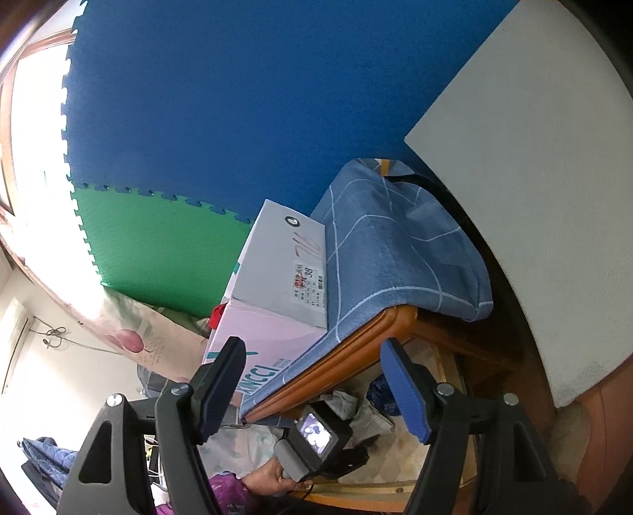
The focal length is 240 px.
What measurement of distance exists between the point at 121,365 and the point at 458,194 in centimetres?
199.0

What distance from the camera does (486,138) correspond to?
0.168 m

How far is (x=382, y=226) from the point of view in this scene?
0.272 metres

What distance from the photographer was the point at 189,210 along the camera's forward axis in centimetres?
60.0

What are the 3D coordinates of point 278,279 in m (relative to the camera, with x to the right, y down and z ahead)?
(-0.040, 0.007, 0.285)

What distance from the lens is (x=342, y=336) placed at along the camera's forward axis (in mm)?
225

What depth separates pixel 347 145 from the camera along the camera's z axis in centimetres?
47.2

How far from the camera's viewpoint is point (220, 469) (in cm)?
94.8

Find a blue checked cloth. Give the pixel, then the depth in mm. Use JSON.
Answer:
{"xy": [396, 254], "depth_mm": 231}

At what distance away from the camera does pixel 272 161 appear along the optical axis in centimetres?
50.3

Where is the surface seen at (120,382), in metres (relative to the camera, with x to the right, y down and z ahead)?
(-1.358, 0.767, 1.182)

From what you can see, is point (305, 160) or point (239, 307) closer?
point (239, 307)

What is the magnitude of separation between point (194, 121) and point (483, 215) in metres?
0.544

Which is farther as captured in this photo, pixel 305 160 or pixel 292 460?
pixel 305 160

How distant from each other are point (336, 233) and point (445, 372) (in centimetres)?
25.3

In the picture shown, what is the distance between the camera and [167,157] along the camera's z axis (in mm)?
460

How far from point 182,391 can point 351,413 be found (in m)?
0.481

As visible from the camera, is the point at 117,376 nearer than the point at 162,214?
No
